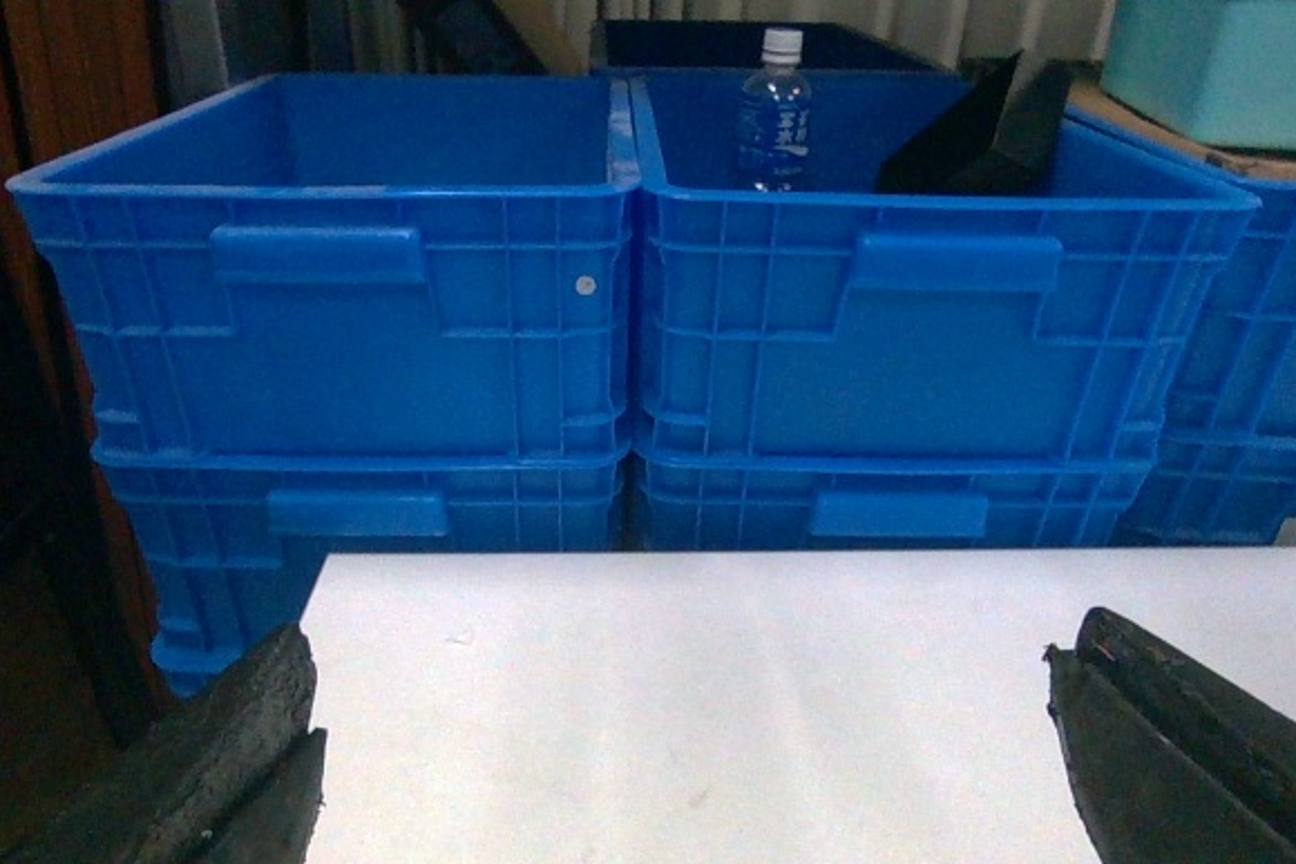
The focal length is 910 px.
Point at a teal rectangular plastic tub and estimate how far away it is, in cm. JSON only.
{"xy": [309, 264], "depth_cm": 43.7}
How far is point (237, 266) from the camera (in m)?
0.438
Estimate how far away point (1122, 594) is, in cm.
50.2
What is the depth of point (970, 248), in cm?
44.3
